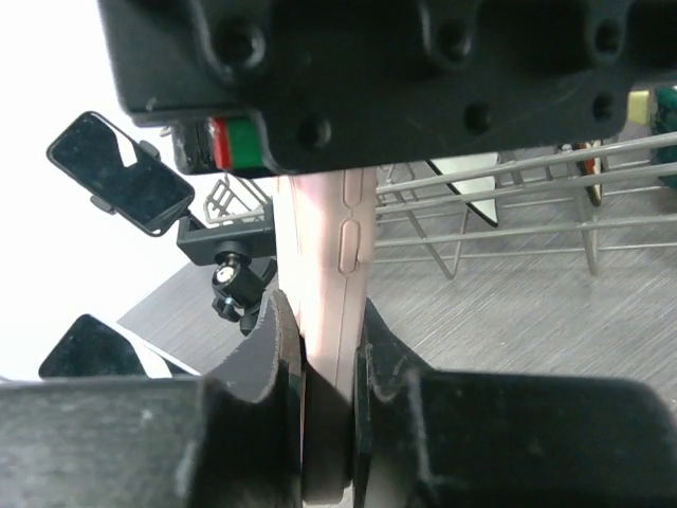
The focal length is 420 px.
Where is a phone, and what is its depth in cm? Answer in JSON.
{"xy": [92, 150], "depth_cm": 45.0}
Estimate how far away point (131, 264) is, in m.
0.732
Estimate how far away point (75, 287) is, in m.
0.716
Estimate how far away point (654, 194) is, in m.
0.344
